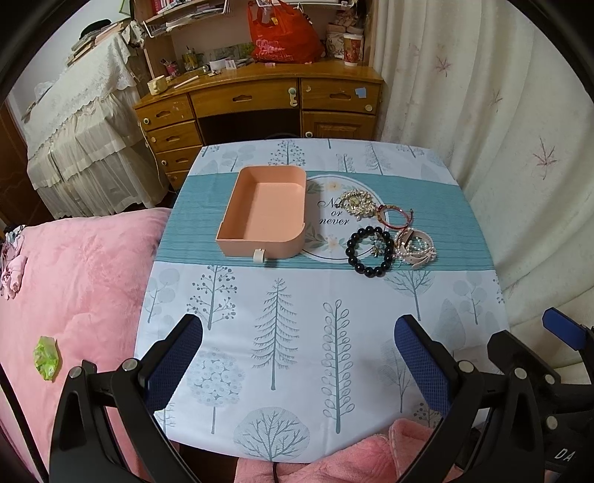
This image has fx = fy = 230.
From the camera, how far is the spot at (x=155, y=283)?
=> The spot at (x=155, y=283) sits 0.351 meters from the camera.
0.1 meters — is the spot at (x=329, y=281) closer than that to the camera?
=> No.
